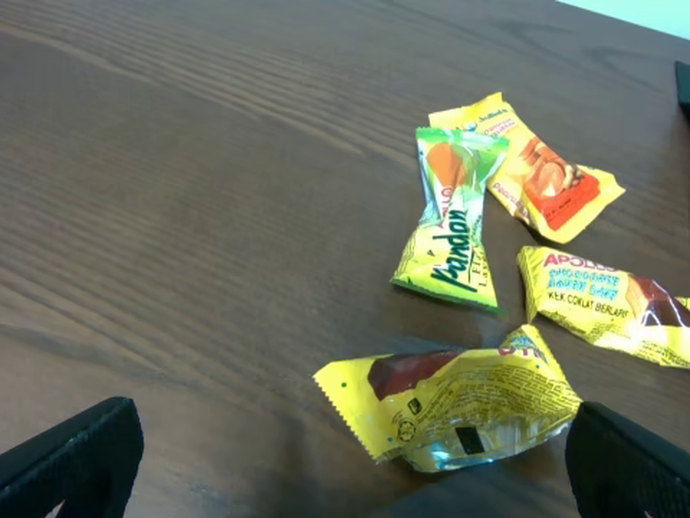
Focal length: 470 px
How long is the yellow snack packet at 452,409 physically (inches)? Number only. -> 3.6
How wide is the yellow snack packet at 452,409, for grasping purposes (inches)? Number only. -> 1.8
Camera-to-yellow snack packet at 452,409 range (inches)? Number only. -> 7.1
